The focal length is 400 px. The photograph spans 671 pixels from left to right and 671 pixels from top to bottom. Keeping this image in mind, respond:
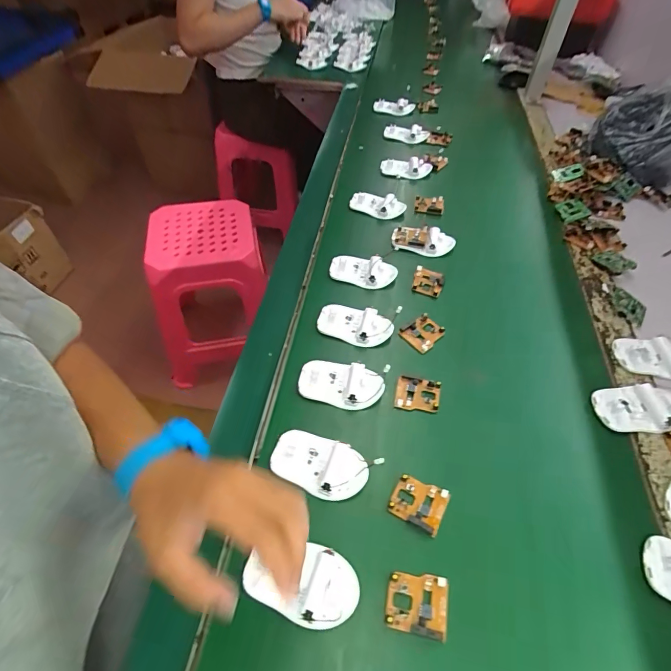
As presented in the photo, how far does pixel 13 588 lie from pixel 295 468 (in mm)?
227

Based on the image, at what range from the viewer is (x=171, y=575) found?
0.25 meters

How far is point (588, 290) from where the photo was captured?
58.9 cm

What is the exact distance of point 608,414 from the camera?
17.66 inches

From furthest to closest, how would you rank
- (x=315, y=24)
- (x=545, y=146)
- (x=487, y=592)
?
(x=315, y=24), (x=545, y=146), (x=487, y=592)

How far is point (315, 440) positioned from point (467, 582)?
0.43 m

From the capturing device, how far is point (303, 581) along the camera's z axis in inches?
13.48

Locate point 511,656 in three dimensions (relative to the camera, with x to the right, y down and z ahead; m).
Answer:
(0.259, 0.475, 0.584)

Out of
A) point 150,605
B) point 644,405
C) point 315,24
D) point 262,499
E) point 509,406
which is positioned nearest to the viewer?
point 262,499

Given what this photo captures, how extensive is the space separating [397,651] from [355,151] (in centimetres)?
94.8

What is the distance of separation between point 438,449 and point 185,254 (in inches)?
33.39

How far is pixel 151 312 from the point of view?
6.045ft

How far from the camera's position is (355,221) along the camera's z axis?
0.72 meters

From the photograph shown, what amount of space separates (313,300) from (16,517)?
41.9 cm

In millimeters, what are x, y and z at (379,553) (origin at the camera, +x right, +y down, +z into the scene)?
(78, 382, 694)

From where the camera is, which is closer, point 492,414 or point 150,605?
point 150,605

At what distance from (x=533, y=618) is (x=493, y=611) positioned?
2.24 inches

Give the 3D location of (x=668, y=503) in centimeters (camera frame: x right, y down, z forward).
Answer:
(32.8, 16.6, 39.1)

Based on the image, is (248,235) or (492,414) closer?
(492,414)

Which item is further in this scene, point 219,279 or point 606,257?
point 219,279

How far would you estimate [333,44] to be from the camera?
117.3cm

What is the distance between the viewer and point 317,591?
12.97 inches

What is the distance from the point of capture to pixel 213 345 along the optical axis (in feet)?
4.04
